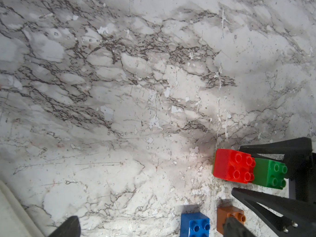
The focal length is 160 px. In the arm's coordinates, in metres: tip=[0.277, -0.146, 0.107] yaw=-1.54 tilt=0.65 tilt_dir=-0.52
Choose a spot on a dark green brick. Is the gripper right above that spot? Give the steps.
Dark green brick: pixel (270, 174)
Going straight down, the gripper lands at: (120, 186)
Offset right in the picture ≈ 0.164 m
Offset up in the picture ≈ 0.014 m
Picture right, in the arm's axes = (cos(yaw), sin(yaw)) = (cos(-1.54), sin(-1.54)) = (0.031, -1.000)
Picture up, in the arm's axes = (-sin(yaw), cos(yaw)) = (1.000, 0.031)
Move = offset right × picture right + offset up × picture up = 0.164 × (0.031, -1.000) + 0.014 × (1.000, 0.031) = (0.019, -0.164) m
Target = tip + move = (0.277, -0.146) + (0.019, -0.164) = (0.296, -0.310) m
Length of the move = √(0.019² + (-0.164)²) = 0.165 m
Lined up (within 0.02 m)? 0.165 ≥ 0.02, so no
